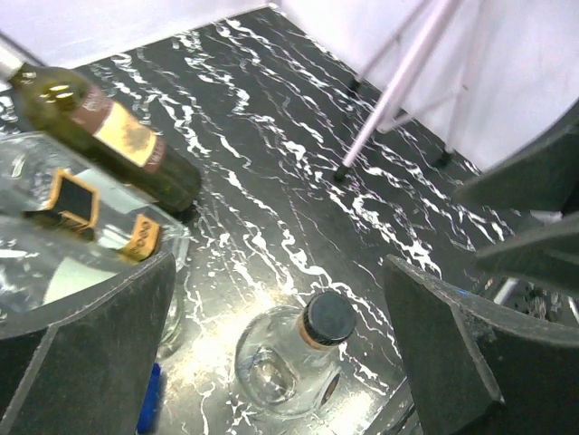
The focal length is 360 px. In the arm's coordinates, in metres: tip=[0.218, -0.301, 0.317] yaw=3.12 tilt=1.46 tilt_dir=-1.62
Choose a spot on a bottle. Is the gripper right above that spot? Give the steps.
Bottle: pixel (65, 106)
Where the gripper would land: (228, 381)
Error right in the picture ~ -0.188 m
Error up in the picture ~ 0.213 m
Picture right, in the arm's axes = (cos(yaw), sin(yaw)) = (cos(3.12), sin(3.12)) = (-1.000, 0.022)
Picture up, in the arm's axes = (-sin(yaw), cos(yaw)) = (-0.022, -1.000)
Move = error right * picture right + error up * picture up = -0.188 * (-1.000, 0.022) + 0.213 * (-0.022, -1.000) = (0.183, -0.217) m
Goal = tip + move = (0.218, -0.301) + (0.183, -0.217) = (0.401, -0.518) m
Length of the move = sqrt(0.183**2 + (-0.217)**2) = 0.284 m
Lined up (within 0.02 m)? 0.284 >= 0.02, so no
